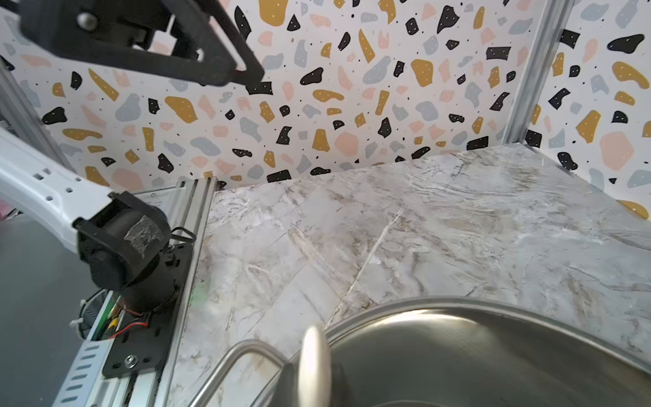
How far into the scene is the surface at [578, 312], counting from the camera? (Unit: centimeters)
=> 35.4 centimeters
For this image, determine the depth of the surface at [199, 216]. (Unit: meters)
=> 0.540 meters
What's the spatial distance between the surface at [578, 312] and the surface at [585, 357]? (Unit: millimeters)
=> 257 millimeters
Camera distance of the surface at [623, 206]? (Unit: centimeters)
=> 51.3 centimeters
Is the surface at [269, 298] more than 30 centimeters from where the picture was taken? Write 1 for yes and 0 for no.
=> 1
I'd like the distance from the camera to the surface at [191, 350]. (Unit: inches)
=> 13.4 inches
